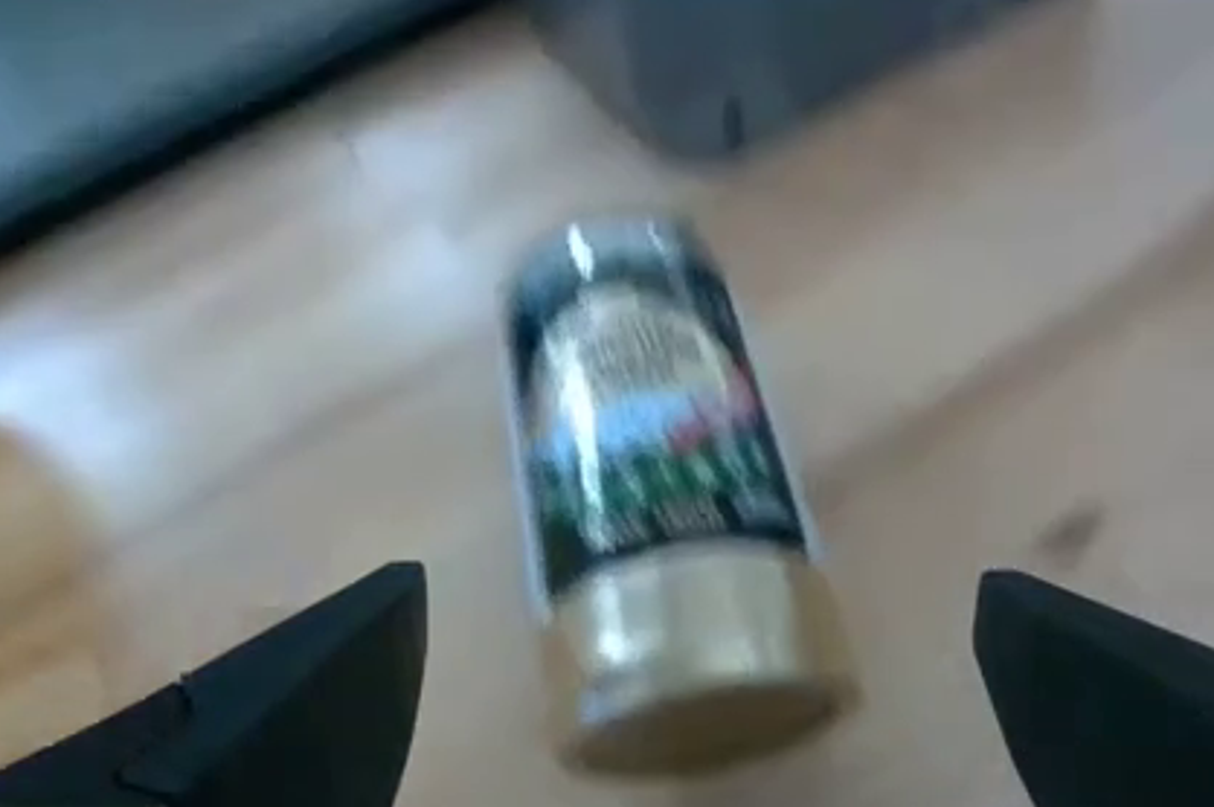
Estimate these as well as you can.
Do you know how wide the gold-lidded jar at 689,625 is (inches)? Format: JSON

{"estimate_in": 2}

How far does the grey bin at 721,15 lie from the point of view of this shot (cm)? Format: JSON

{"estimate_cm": 25}

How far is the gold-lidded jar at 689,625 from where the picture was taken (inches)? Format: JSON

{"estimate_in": 6}

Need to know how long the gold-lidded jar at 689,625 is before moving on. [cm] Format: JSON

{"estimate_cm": 12}

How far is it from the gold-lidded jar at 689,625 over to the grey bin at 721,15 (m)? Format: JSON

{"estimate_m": 0.17}

